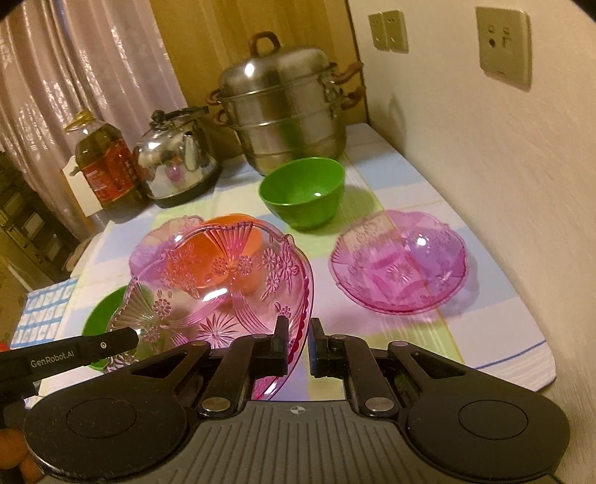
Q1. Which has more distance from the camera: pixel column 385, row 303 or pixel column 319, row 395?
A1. Pixel column 385, row 303.

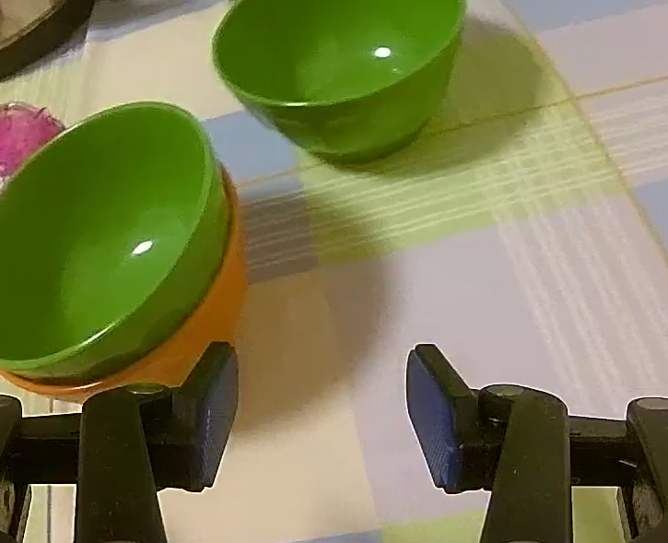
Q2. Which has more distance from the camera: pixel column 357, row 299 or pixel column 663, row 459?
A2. Pixel column 357, row 299.

